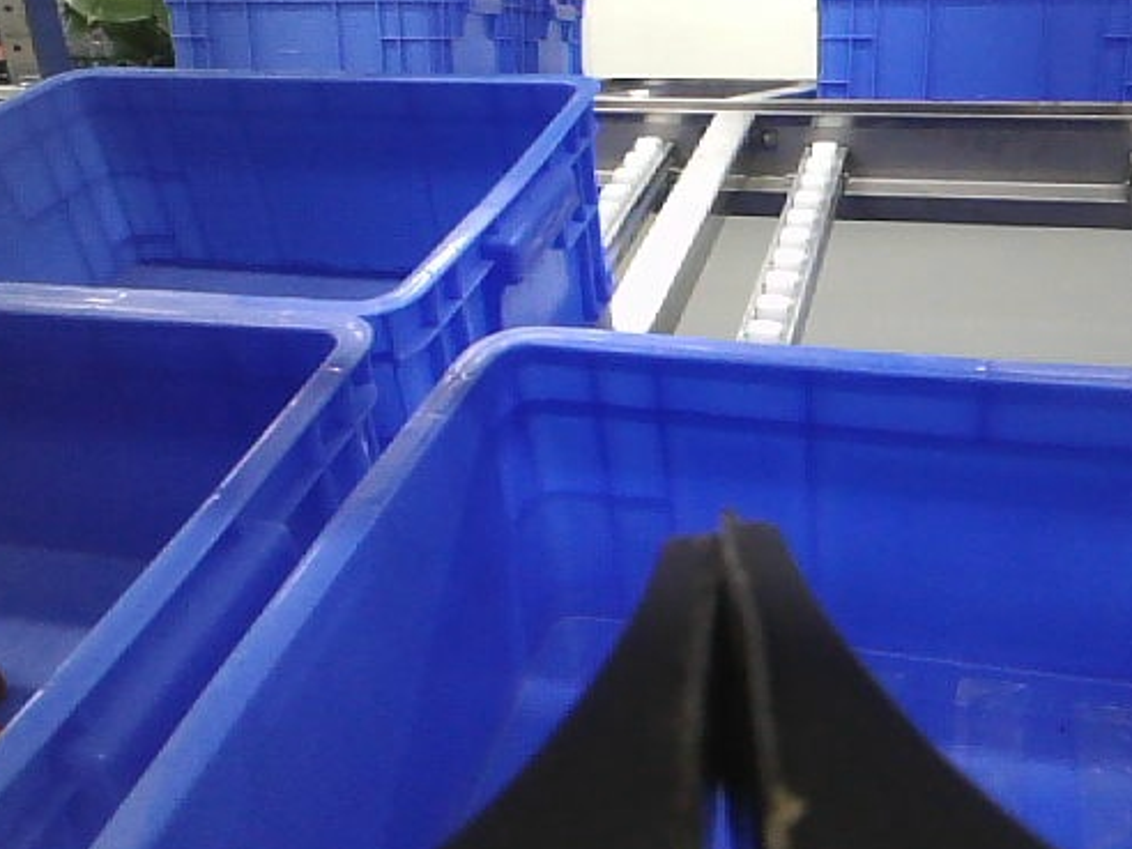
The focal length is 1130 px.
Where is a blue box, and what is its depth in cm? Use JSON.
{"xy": [362, 26], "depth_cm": 160.1}
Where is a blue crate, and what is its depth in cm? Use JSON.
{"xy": [1052, 33], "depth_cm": 141.5}
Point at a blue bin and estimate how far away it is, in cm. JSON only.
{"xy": [426, 205], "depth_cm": 84.9}
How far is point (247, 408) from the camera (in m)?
0.539
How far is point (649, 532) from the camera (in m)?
0.522
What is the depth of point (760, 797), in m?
0.072
